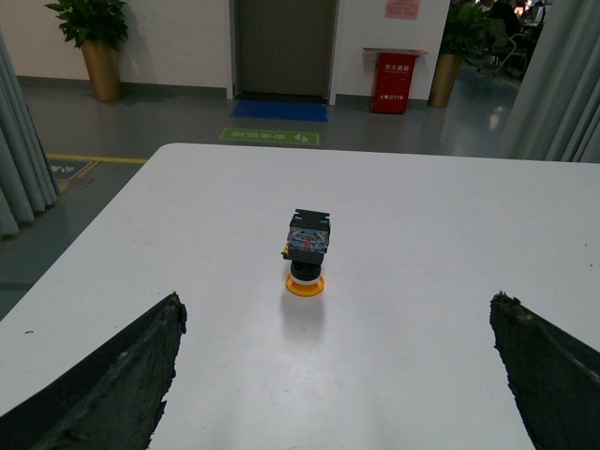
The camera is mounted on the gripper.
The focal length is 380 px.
<question>remaining fingertip advance to the yellow button located at 307,253? In m, please. Digits only.</question>
<answer>0.191</answer>
<question>Measure the sideways offset of the yellow button located at 307,253 from the jaws. In m, please. Digits only. Positive means right.</question>
<answer>-0.002</answer>
